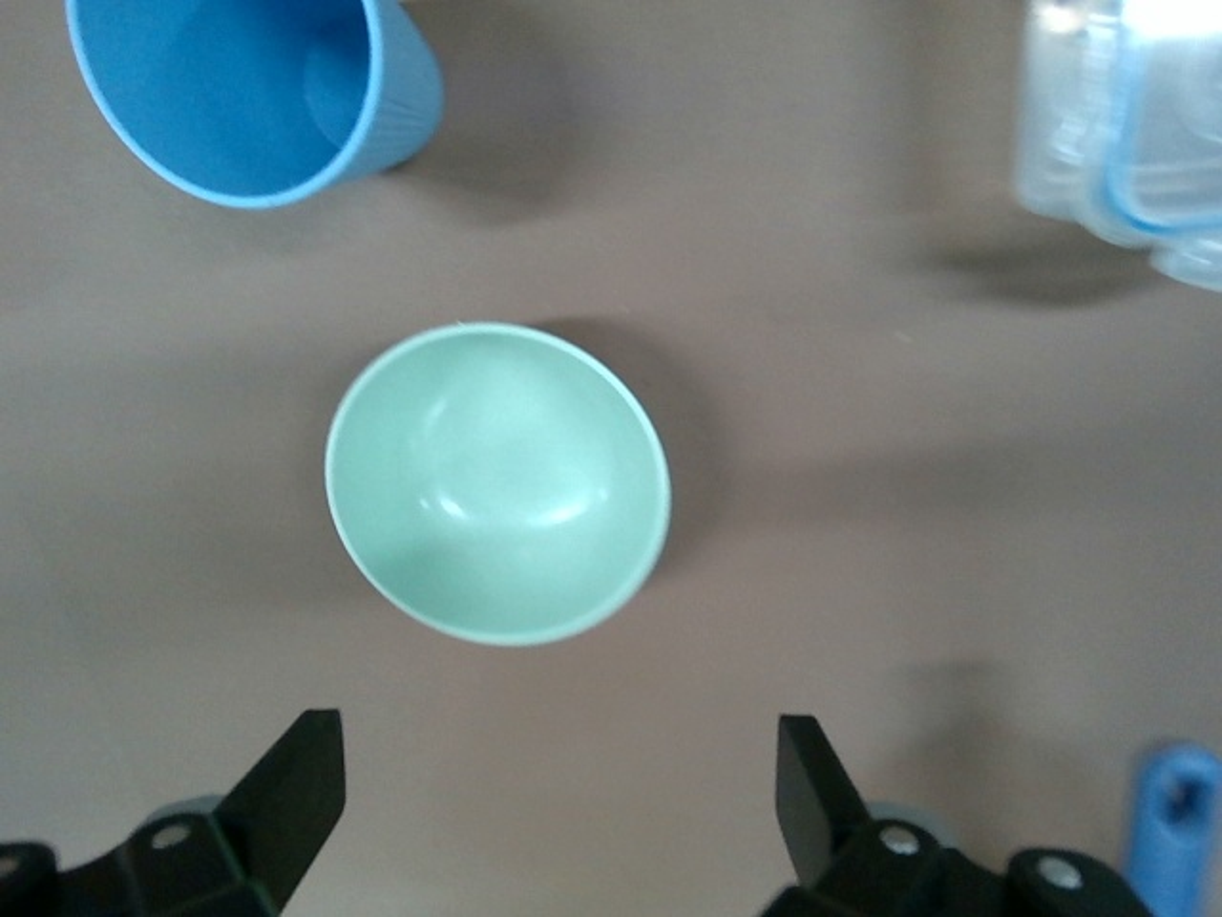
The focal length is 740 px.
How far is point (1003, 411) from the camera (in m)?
0.320
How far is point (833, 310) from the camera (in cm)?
30.9
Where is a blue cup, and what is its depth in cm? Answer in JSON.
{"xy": [256, 104], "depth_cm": 25.5}
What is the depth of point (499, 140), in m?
0.292
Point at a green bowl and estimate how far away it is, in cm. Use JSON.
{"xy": [499, 486], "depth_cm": 34.4}
